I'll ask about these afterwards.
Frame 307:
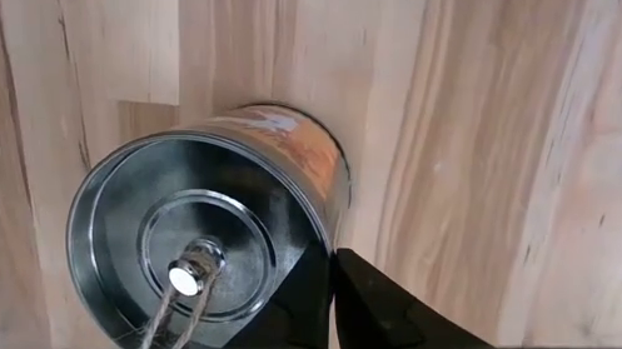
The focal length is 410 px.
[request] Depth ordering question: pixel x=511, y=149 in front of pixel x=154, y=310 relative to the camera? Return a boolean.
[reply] False
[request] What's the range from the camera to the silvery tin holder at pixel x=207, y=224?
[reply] The silvery tin holder at pixel x=207, y=224 sits about 4.3 inches away.
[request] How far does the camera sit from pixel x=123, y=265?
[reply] Looks like 4.6 inches.
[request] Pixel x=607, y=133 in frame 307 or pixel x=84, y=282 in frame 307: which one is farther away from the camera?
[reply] Farther: pixel x=607, y=133 in frame 307
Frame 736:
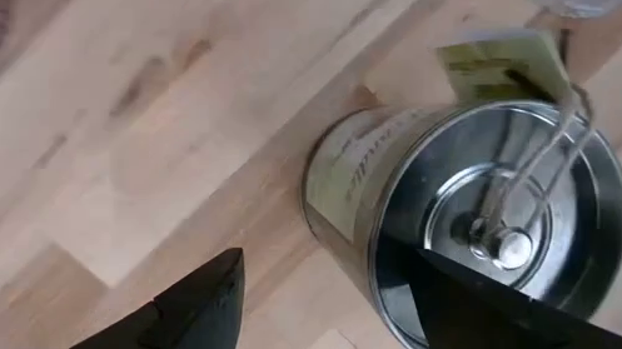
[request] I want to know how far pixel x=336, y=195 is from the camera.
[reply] 5.2 inches from the camera.
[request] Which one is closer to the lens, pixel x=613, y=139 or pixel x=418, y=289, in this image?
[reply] Pixel x=418, y=289, I think.
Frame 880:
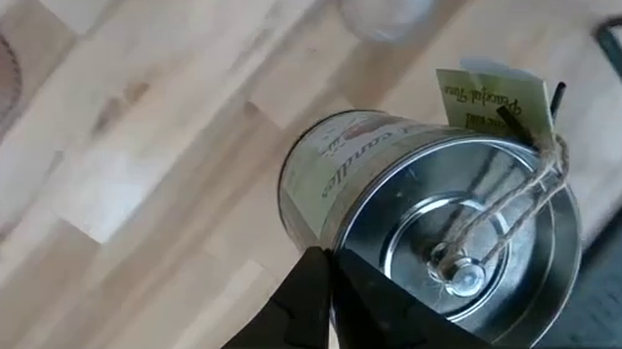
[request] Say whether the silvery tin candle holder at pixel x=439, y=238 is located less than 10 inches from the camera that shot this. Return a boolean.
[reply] True
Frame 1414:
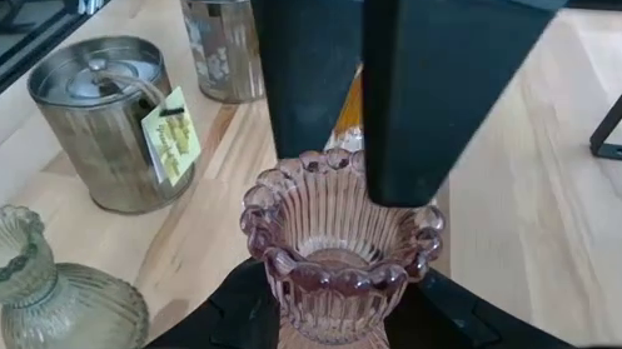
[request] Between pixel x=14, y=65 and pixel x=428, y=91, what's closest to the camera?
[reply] Pixel x=428, y=91 is nearer.
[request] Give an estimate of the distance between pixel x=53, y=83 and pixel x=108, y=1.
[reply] ~13.7 inches
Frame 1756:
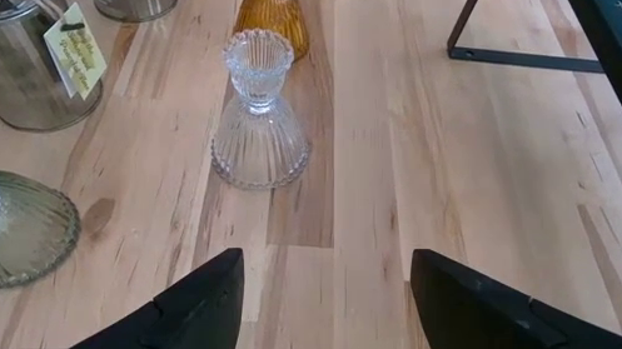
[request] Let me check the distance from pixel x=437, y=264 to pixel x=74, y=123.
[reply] 11.7 inches or so.
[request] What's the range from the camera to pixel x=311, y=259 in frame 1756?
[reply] Maybe 10.2 inches.
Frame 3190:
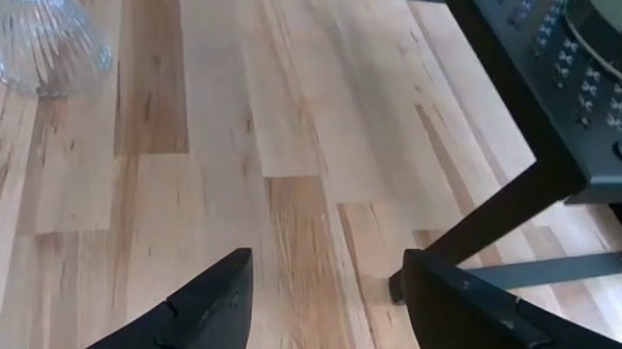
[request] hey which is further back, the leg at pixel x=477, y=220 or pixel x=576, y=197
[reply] It would be the leg at pixel x=477, y=220.
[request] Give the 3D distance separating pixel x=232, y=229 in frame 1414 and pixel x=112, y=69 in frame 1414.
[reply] Roughly 4.9 inches in a straight line.
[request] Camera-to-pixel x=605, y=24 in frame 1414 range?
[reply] The camera is 18.0 inches from pixel x=605, y=24 in frame 1414.
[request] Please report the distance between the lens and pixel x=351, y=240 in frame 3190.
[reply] It's roughly 9.7 inches from the lens.
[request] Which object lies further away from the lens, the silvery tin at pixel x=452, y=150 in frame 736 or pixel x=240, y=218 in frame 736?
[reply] Pixel x=240, y=218 in frame 736 is further away.
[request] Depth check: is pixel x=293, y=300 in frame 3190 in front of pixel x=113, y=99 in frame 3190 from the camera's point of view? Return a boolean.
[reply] True
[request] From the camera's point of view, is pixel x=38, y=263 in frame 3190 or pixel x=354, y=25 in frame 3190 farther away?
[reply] Pixel x=354, y=25 in frame 3190 is more distant.
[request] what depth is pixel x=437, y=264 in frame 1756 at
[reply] Roughly 3.6 inches from the viewpoint.
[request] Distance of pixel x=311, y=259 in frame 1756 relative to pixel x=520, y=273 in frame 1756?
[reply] Around 5.5 inches.
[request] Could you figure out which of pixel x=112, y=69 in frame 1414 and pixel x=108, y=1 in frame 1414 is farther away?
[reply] Pixel x=108, y=1 in frame 1414 is more distant.
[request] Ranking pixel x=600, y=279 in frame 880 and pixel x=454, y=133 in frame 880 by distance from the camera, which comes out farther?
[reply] Probably pixel x=600, y=279 in frame 880.
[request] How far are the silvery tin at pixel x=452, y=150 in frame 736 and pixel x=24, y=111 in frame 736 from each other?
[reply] Roughly 6.5 inches in a straight line.
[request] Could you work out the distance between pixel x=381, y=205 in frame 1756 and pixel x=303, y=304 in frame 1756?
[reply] I get 3.6 inches.
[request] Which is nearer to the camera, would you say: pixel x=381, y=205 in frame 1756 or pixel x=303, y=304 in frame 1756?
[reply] Pixel x=303, y=304 in frame 1756, I think.
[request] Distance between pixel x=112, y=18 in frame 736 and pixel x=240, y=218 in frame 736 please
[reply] It comes to 3.9 inches.
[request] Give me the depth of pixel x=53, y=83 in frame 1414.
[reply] It's 9.2 inches away.
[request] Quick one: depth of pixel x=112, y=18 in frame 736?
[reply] Somewhere near 6.5 inches.
